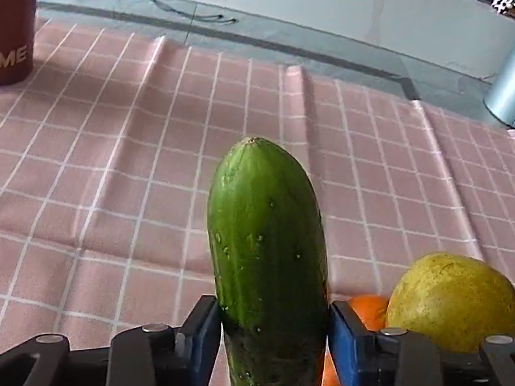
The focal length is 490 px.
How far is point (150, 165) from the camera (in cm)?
41.9
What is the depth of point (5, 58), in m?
0.419
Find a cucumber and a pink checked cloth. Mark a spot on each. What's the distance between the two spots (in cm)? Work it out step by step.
Cucumber: at (268, 273), depth ≈ 12.0 cm
Pink checked cloth: at (17, 182), depth ≈ 35.9 cm
Offset in the image plane ≈ 21.5 cm
Depth offset = 35.9 - 12.0 = 23.9 cm
Distance = sqrt(offset in the image plane^2 + depth offset^2) = sqrt(21.5^2 + 23.9^2) = 32.1 cm
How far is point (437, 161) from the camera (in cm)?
55.7
